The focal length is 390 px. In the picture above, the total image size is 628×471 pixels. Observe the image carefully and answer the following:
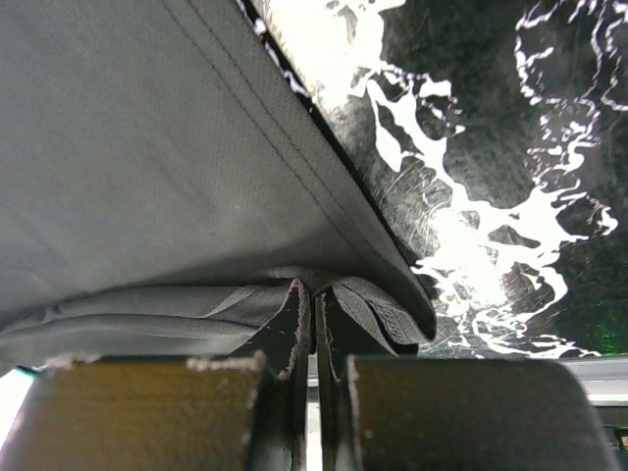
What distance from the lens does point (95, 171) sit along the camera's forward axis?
6.19 inches

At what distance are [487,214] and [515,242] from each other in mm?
17

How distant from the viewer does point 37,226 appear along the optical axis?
200 mm

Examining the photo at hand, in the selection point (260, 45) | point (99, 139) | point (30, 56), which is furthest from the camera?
point (99, 139)

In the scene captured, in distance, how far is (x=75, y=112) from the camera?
5.39 inches

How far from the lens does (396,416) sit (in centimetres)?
3.6

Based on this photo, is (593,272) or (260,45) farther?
(593,272)

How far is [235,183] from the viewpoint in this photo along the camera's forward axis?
0.463ft

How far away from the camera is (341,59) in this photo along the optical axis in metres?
0.101

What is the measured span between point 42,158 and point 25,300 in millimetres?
163

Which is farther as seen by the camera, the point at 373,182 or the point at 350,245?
the point at 350,245

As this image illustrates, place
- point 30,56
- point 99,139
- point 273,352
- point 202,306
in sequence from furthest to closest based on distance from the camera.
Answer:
1. point 202,306
2. point 99,139
3. point 30,56
4. point 273,352

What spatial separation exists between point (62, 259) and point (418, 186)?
0.666 ft

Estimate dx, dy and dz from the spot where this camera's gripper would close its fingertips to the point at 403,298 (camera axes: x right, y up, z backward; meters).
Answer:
(0.039, -0.006, -0.017)

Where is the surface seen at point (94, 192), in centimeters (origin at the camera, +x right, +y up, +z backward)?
(-9.8, 2.1, -16.8)

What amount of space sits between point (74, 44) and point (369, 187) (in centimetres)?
10.3

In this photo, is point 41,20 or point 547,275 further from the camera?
point 547,275

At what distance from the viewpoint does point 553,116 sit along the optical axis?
99 millimetres

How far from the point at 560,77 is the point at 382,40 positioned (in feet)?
0.144

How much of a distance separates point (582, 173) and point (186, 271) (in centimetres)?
16.9

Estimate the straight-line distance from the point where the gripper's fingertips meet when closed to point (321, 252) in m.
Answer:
0.017

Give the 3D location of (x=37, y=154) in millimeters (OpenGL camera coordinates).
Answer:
(-117, 36, -159)

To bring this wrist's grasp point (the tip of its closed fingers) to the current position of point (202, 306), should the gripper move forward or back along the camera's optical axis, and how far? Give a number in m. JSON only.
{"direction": "forward", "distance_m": 0.059}

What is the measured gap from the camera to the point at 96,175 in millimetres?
159

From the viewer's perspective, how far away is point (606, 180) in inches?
4.27

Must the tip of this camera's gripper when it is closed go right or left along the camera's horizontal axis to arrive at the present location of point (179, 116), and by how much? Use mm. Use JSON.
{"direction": "left", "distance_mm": 44}

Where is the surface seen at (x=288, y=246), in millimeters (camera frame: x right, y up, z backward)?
(-12, -3, -161)
